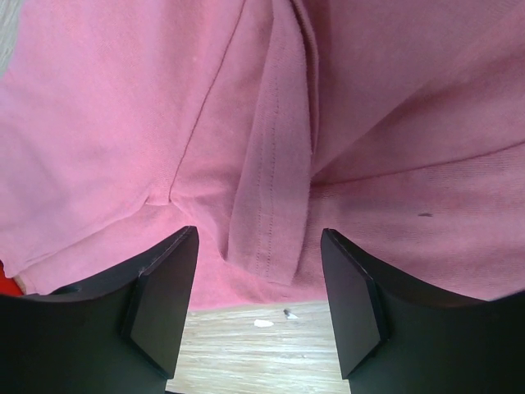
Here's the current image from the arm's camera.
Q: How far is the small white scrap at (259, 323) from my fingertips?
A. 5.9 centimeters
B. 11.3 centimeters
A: B
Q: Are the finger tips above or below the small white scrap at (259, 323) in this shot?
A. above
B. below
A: A
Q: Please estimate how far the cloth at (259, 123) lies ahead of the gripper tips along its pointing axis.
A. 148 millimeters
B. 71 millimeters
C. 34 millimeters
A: C
